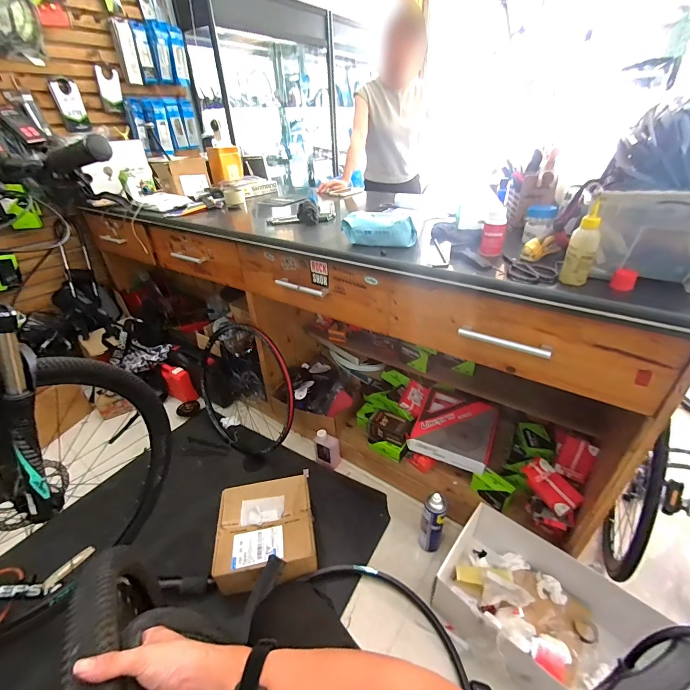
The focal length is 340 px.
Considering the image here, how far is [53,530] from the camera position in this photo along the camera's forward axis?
3.843 ft

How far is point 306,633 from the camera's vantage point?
53.0cm

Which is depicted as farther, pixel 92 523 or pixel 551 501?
pixel 92 523

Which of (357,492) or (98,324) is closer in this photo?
(357,492)

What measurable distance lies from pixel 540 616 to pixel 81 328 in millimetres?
2179

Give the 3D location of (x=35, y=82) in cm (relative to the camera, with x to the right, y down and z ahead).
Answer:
(-142.6, -120.7, 157.7)

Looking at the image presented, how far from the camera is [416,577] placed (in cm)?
100.0

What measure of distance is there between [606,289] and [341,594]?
3.299ft

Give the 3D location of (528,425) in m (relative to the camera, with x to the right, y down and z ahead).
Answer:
(0.616, 0.272, 1.150)

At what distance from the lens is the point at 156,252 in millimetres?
1511

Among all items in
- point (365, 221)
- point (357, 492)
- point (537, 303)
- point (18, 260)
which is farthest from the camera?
point (18, 260)

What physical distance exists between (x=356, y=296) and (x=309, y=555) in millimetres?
733

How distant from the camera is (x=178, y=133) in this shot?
2.028 meters

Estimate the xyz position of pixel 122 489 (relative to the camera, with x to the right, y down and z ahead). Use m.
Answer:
(-0.819, 0.533, 1.260)

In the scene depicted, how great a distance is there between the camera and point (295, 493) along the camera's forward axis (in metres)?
1.104

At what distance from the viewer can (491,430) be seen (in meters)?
1.151

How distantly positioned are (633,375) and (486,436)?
57.5cm

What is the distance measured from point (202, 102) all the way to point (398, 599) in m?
2.738

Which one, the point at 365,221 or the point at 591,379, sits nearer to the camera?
the point at 591,379

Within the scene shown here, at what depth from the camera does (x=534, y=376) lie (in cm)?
72.8

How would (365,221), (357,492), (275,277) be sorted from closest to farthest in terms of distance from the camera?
(365,221)
(275,277)
(357,492)

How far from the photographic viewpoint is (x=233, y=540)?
1001 millimetres

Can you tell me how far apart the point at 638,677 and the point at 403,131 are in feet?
6.539
